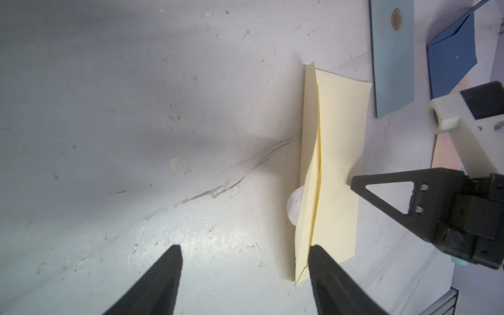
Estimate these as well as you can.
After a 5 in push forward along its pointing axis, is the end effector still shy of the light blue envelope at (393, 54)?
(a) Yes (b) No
a
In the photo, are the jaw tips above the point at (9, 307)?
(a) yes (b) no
a
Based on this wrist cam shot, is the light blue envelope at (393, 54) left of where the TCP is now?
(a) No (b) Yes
a
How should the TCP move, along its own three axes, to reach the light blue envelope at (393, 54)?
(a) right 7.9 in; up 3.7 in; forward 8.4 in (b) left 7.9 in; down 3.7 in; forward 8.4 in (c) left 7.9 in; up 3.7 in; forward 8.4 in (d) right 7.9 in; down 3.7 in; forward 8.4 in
a
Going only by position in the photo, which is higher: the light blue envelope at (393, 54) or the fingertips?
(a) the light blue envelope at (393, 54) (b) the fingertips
a
